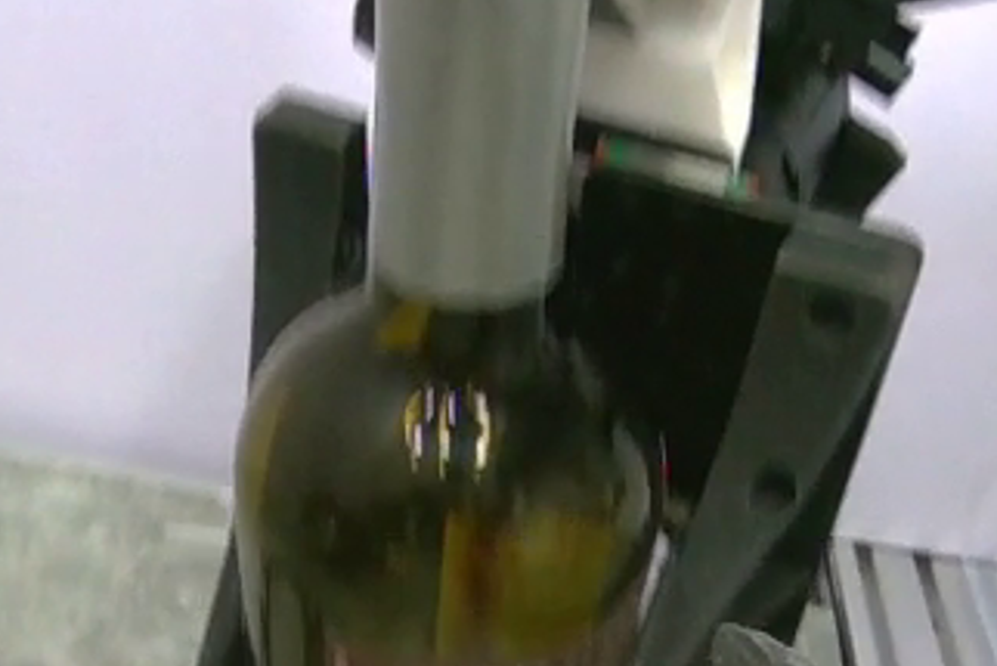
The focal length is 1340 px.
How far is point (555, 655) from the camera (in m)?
0.220
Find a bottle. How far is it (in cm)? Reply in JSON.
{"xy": [441, 463], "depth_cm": 20.4}
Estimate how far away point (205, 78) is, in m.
0.615
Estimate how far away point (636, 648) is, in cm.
24.2
